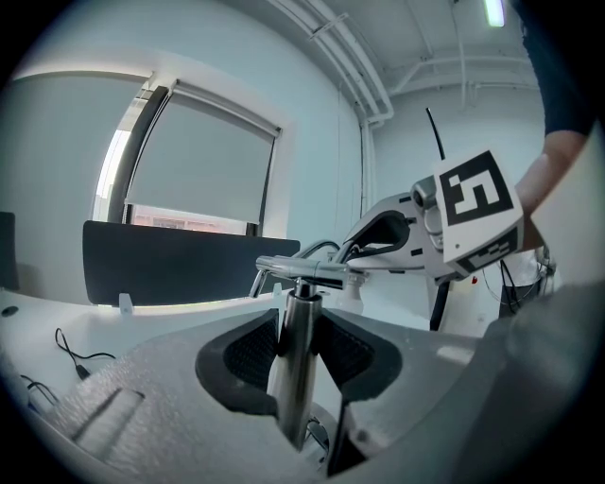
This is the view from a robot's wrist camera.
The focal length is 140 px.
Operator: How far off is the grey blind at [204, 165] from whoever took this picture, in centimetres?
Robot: 59.1 cm
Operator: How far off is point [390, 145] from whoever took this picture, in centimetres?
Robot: 153.0 cm
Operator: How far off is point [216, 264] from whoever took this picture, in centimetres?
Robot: 43.7 cm
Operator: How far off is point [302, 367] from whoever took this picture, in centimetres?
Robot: 8.2 cm
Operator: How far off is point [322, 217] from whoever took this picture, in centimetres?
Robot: 98.5 cm
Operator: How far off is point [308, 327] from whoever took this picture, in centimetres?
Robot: 8.3 cm
